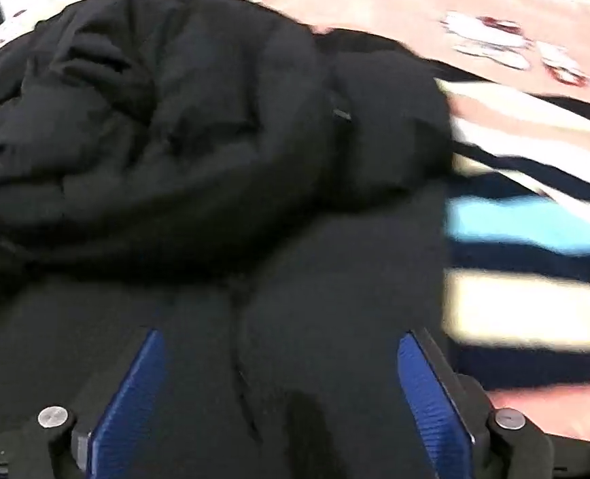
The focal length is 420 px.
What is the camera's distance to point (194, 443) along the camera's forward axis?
15.6cm

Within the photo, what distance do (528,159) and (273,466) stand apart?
1.196 feet

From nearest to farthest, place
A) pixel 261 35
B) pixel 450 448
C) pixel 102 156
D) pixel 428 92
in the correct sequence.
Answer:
pixel 450 448 < pixel 102 156 < pixel 261 35 < pixel 428 92

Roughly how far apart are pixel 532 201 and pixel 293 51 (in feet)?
0.729

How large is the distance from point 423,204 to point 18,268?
27.7cm

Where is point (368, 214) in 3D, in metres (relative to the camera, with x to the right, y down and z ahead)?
(0.049, -0.017, 0.279)

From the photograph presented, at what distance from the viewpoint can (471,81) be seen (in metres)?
0.461

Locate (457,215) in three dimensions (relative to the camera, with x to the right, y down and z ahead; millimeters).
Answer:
(122, -18, 300)

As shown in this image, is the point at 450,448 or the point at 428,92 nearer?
the point at 450,448

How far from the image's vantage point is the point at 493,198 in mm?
309

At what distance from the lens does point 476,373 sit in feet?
0.734

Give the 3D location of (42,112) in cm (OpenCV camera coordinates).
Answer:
(-15.8, -7.9, 21.9)

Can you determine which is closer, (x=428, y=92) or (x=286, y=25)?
(x=286, y=25)

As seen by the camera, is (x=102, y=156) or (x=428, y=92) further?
(x=428, y=92)

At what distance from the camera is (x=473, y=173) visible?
32.9 cm

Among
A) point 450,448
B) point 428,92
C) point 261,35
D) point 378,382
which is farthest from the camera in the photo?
point 428,92

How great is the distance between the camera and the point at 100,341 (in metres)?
0.189

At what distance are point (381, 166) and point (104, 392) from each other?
244 millimetres

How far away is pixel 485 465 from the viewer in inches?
2.57

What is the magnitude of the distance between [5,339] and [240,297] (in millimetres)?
136

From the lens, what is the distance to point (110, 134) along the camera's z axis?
22.2 centimetres

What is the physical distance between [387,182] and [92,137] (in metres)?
0.193

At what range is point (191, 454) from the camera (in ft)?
0.501
